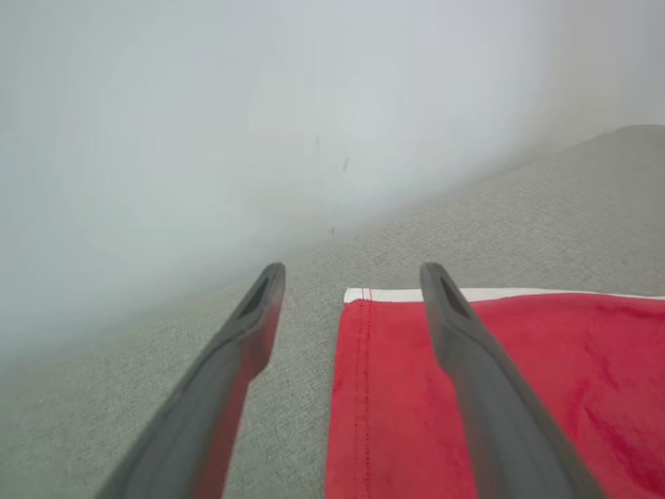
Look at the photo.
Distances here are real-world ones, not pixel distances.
pixel [155, 46]–pixel [50, 312] distance	28.6 cm
proximity winner pixel [618, 95] vs pixel [50, 312]	pixel [50, 312]
line length pixel [618, 95] to pixel [129, 124]	72.7 cm
